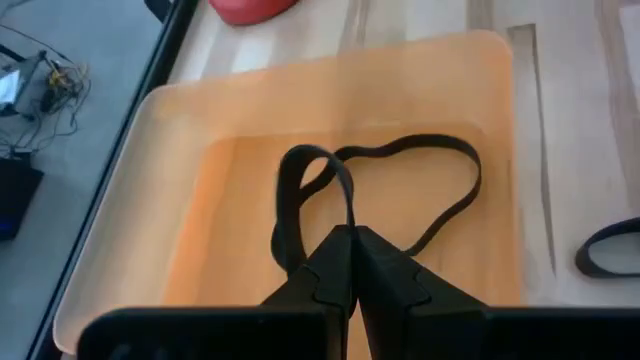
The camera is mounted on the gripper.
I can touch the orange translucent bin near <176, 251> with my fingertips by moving 0.132 m left, 0.090 m down and 0.136 m forward.
